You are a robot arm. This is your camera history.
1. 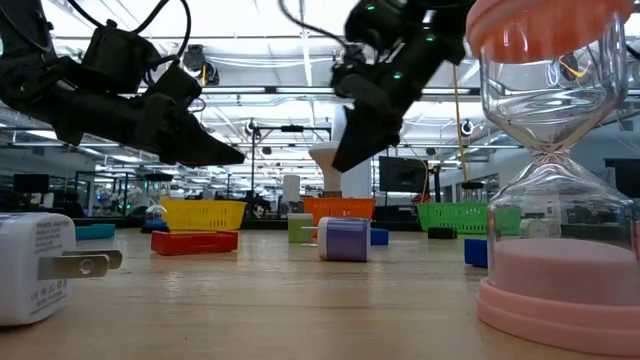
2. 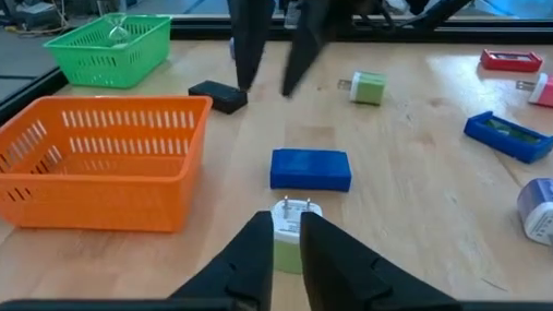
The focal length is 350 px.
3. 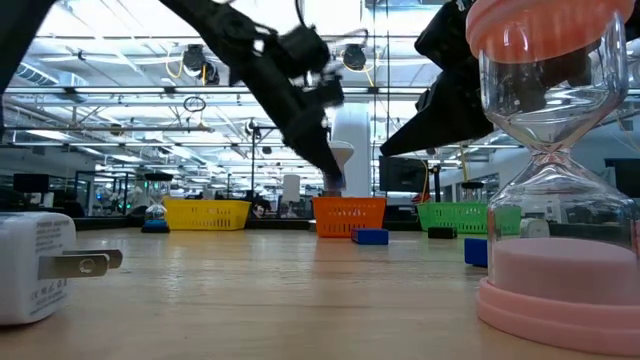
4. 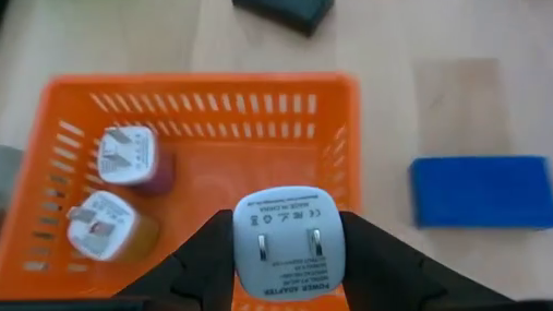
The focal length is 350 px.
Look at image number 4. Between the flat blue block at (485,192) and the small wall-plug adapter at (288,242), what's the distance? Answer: about 0.118 m
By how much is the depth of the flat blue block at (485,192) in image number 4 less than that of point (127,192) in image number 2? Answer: 0.043 m
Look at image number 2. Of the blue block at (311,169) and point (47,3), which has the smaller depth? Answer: the blue block at (311,169)
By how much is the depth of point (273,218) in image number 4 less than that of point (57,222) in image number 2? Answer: 0.137 m
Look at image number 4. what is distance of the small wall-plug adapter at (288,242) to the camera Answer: about 0.094 m
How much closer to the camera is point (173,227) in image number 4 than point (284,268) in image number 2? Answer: 0.029 m
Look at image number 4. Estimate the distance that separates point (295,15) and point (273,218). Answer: about 0.151 m
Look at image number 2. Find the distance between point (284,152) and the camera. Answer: about 0.296 m
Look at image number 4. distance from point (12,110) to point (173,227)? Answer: about 0.144 m
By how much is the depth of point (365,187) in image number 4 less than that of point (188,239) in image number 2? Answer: 0.049 m
